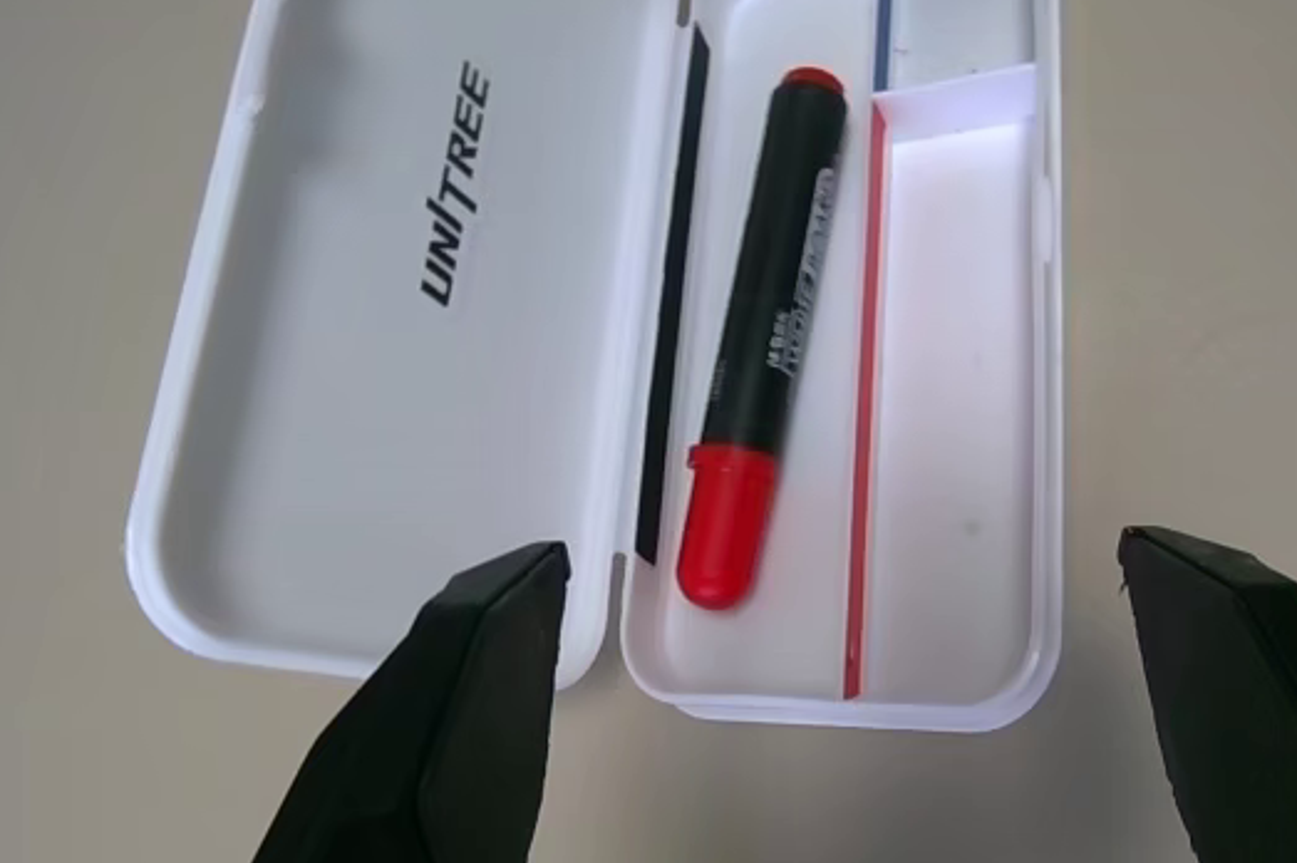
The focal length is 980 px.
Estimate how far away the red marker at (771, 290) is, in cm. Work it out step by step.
True size ≈ 12.4 cm
Opposite edges: (705, 605), (818, 71)
Size in pixels = sqrt((818 - 705)^2 + (605 - 71)^2) = 546 px
Distance from the camera = focal length * true size / size in pixels = 980 * 12.4 / 546 = 22.3 cm
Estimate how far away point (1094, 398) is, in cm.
20.1
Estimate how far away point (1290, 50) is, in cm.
20.6
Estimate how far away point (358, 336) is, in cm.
17.5
